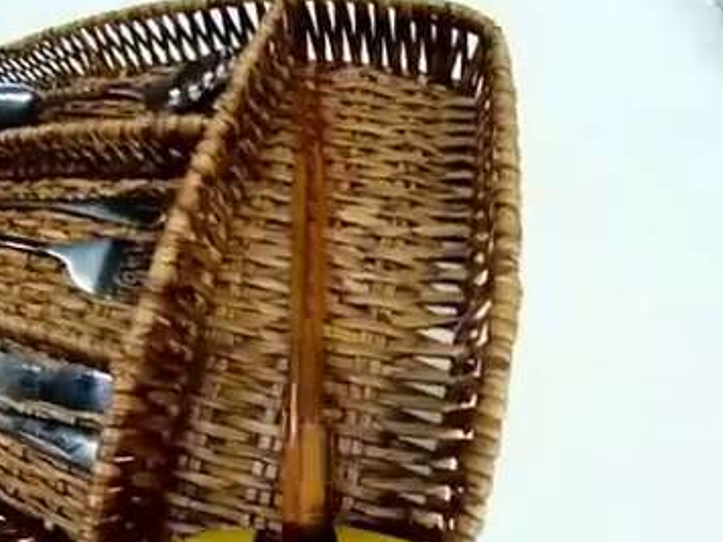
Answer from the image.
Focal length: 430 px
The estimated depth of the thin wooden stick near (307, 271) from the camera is 15.7 cm.
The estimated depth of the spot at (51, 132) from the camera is 14.5 cm.
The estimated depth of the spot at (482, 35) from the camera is 16.0 cm.
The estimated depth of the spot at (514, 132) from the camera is 13.3 cm.
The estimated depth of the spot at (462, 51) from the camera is 17.9 cm.
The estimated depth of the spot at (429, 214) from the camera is 17.0 cm.
